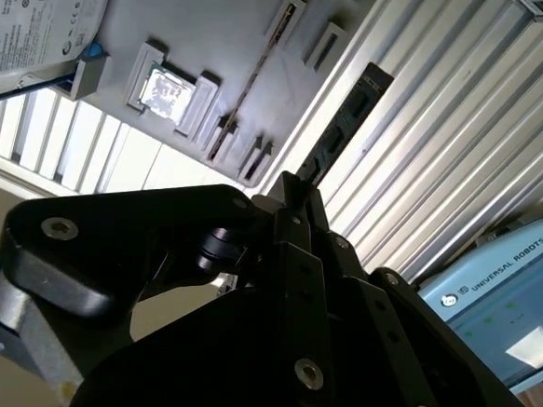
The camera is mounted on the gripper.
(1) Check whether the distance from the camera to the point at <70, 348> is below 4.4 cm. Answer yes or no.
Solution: No.
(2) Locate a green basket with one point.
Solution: I can't answer that: there isn't a green basket in the photo.
